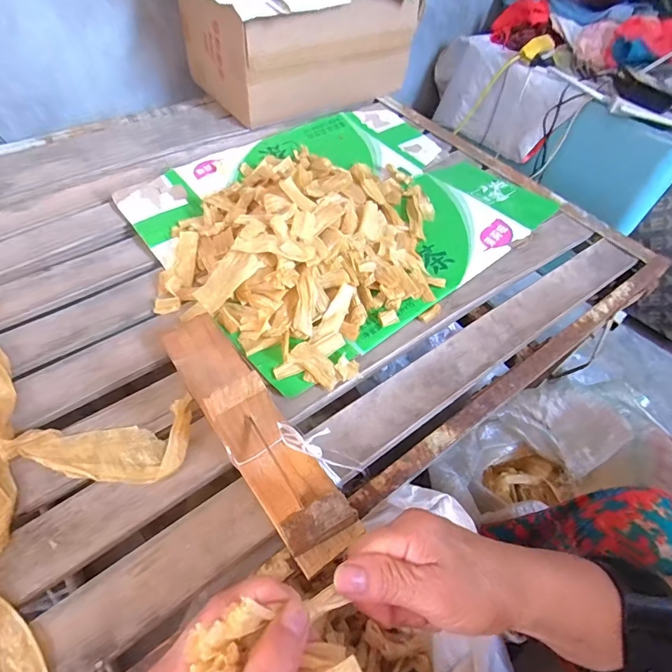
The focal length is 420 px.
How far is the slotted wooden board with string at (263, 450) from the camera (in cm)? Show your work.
Opposite edges: (188, 322), (337, 556)
Actual size ~ 23.9 cm
Size in pixels = sqrt((337 - 188)**2 + (556 - 322)**2) = 277 px
Distance from the camera = focal length * actual size / size in pixels = 420 * 23.9 / 277 = 36.2 cm
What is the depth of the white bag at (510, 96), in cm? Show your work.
Opposite edges: (439, 54), (562, 124)
Actual size ~ 36.2 cm
Size in pixels = sqrt((562 - 439)**2 + (124 - 54)**2) = 142 px
Distance from the camera = focal length * actual size / size in pixels = 420 * 36.2 / 142 = 107.1 cm
